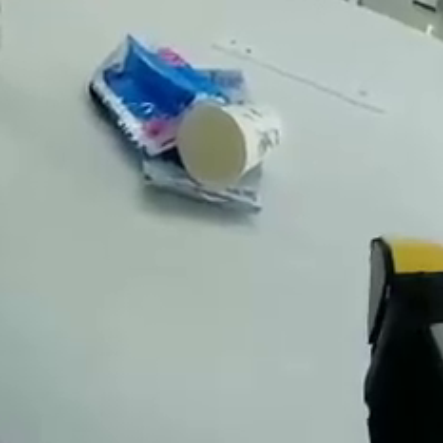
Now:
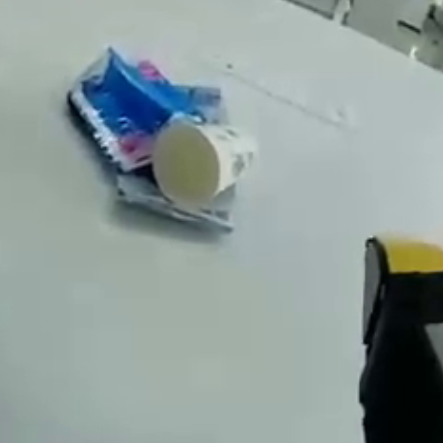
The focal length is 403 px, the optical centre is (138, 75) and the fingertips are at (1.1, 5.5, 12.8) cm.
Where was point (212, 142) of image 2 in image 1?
[238, 122]
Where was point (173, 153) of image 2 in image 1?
[199, 134]
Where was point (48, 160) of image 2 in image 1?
[70, 149]
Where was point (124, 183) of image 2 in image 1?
[150, 168]
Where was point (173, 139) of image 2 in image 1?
[198, 121]
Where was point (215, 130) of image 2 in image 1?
[240, 109]
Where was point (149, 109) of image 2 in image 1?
[172, 93]
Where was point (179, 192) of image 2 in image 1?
[206, 174]
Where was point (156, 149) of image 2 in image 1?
[181, 131]
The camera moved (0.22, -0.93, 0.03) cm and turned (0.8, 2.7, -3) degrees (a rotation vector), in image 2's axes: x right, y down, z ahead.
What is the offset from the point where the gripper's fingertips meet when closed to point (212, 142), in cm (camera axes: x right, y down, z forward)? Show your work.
Match in image 1: (238, 122)
Lens distortion: too large to triangulate
Estimated depth: about 31.0 cm
Right of the camera: about 5.9 cm
Down from the camera: about 5.3 cm
Offset = (right, down, depth) - fingertips = (5.9, 5.3, 31.0) - (1.1, 5.5, 12.8) = (4.8, -0.2, 18.2) cm
Between the fingers? no
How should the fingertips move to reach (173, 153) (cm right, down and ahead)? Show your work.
Match in image 1: (199, 134)
Lens distortion: small
Without the rotation = (199, 134) rotated by (-0.8, -2.7, 3) degrees = (177, 142)
Disparity in y = 142 - 153 = -11 px
Pixels from centre = 142 - 75 = 67 px
Depth = (focal length * move down - pixels from centre * move ahead) / disparity = (403 * (-0.93) - 67 * 0.03) / (-11) = (-374.79 - 2.01) / (-11) = -376.8 / (-11) = 34.3 cm
Right of the camera = (x - centre x) * depth / focal length = (173 - 138) * 34.3 / 403 = 3.0 cm
Down from the camera = (y - centre y) * depth / focal length = (153 - 75) * 34.3 / 403 = 6.6 cm
Offset = (right, down, depth) - fingertips = (3.0, 6.6, 34.3) - (1.1, 5.5, 12.8) = (1.9, 1.1, 21.5) cm
Between the fingers? no
